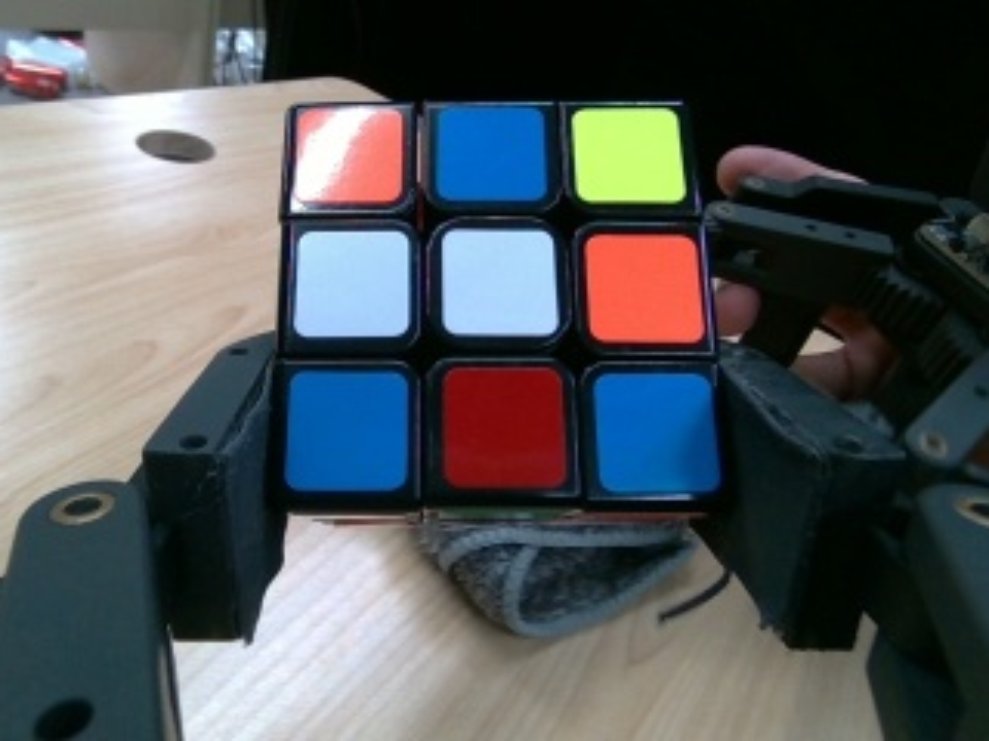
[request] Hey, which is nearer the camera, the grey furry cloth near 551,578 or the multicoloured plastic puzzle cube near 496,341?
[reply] The multicoloured plastic puzzle cube, it seems.
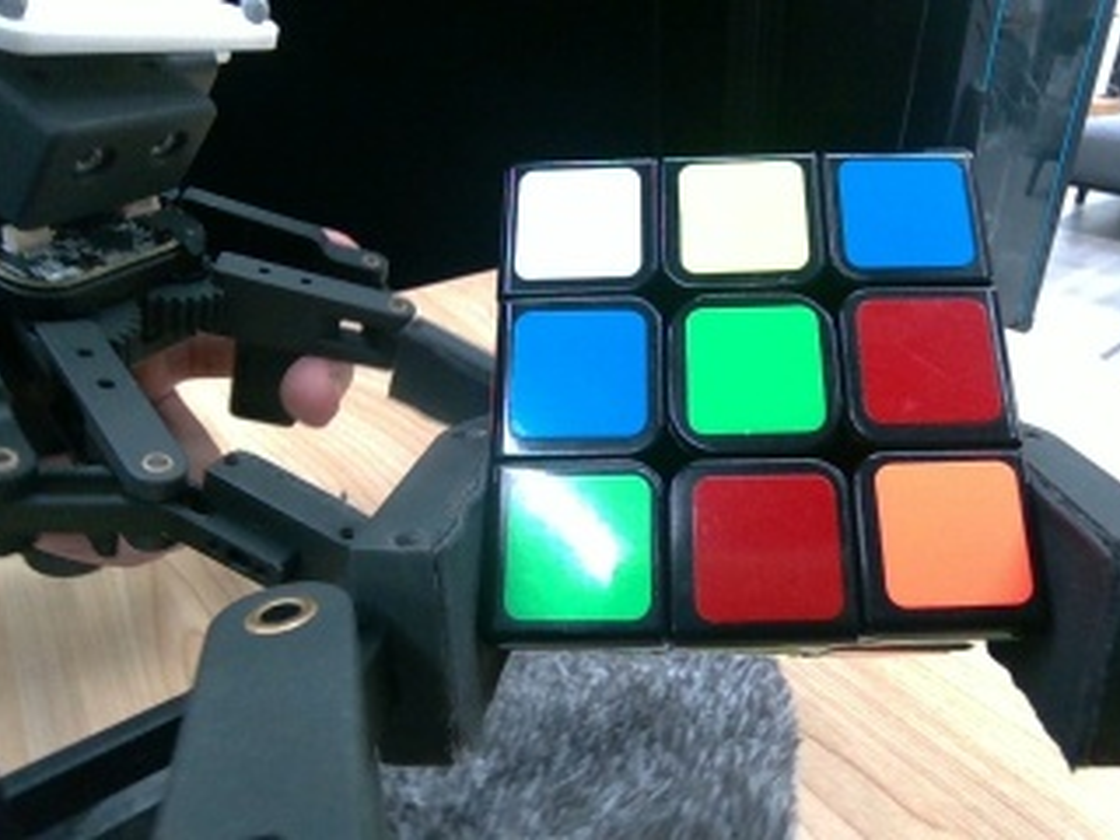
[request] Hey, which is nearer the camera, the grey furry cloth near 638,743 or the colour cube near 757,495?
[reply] The colour cube, it seems.
